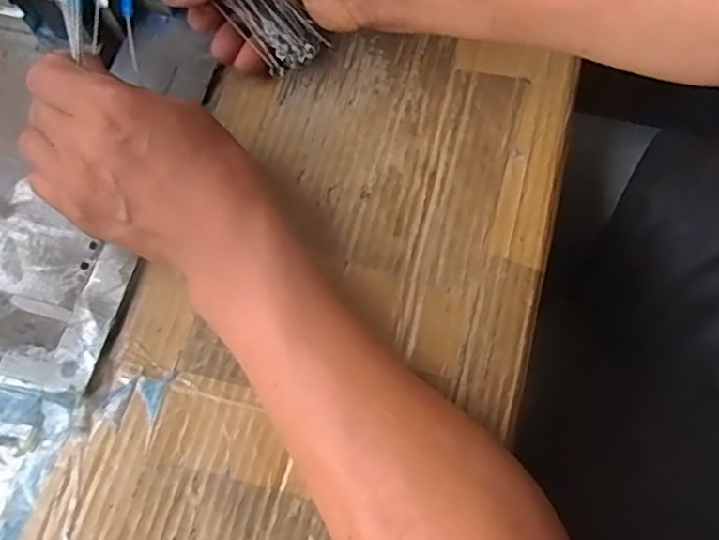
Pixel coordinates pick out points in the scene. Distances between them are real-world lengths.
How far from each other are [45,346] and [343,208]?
17.2 cm

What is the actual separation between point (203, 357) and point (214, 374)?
1.2 centimetres

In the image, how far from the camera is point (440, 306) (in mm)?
356

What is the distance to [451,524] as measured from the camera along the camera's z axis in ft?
0.843

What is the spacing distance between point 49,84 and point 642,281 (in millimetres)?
374

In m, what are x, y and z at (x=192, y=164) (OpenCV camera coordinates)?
(-0.078, -0.050, 0.314)

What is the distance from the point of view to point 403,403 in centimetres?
29.0

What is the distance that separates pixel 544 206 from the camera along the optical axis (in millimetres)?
373

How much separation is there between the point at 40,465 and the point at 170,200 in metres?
0.149

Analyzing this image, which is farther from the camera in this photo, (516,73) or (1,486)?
(516,73)

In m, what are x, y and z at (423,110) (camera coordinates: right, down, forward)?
(0.039, -0.097, 0.396)

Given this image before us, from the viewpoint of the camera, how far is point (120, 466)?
335 millimetres

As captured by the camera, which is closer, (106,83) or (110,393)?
(106,83)

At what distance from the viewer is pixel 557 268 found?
455mm

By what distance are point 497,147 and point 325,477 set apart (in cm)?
21.1

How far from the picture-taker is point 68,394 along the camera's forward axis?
343mm

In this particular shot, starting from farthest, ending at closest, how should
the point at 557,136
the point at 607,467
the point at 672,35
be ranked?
the point at 607,467 > the point at 557,136 > the point at 672,35

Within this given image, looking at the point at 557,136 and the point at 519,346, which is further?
the point at 557,136

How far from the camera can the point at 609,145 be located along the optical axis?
454 millimetres

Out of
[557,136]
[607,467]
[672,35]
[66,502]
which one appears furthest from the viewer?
[607,467]

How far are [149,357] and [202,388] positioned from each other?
33 mm

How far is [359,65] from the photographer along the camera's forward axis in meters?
0.410

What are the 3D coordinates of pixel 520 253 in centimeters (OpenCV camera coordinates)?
(8.9, -1.0, 36.4)
